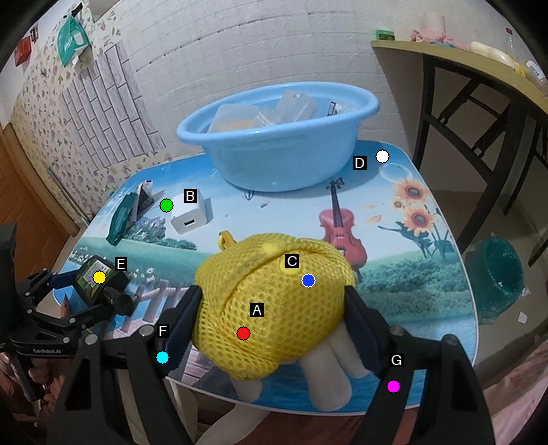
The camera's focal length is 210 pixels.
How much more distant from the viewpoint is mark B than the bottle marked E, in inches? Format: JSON {"answer_in": 4}
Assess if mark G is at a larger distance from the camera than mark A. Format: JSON {"answer": false}
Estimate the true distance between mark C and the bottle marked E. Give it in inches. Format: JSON {"answer_in": 9}
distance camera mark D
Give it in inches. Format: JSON {"answer_in": 10}
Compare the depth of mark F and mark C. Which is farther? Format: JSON {"answer": "mark C"}
